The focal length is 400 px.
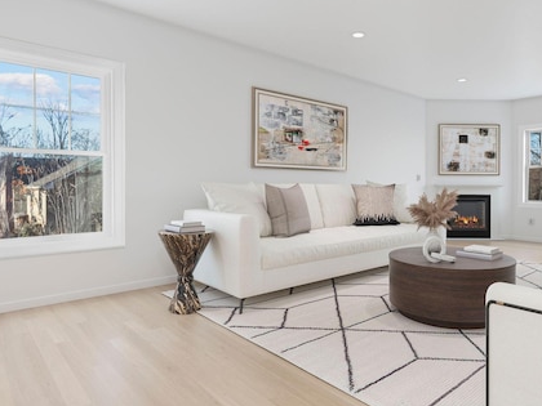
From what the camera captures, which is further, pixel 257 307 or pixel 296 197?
pixel 296 197

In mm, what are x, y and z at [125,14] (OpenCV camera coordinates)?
(-1279, -1694, 3697)

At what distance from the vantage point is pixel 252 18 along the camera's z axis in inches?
144

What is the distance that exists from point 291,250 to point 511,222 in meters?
5.35

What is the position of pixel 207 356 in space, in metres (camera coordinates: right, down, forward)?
(-0.35, 0.87, 2.35)

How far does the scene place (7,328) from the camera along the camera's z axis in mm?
2935

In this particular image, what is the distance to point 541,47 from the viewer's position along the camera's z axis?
13.0ft

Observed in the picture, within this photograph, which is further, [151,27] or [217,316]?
[151,27]

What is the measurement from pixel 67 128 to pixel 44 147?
0.25 metres

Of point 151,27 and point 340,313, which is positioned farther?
point 151,27

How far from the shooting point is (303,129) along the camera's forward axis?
503cm

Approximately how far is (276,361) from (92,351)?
1.08 metres

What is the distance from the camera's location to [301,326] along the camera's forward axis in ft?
9.01

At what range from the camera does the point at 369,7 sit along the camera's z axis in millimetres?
3277

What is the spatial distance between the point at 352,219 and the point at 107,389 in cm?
333

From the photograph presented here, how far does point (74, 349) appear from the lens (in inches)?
99.1

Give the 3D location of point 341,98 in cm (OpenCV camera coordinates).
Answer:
(100, -147, 545)

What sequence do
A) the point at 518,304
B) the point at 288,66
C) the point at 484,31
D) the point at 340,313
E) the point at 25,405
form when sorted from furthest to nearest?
the point at 288,66, the point at 484,31, the point at 340,313, the point at 25,405, the point at 518,304

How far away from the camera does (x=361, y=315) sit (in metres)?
2.93

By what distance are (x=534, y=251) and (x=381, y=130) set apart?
2852 millimetres

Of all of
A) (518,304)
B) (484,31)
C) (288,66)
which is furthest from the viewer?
(288,66)

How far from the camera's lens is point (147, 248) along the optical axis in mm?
3903

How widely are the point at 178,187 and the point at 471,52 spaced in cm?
355
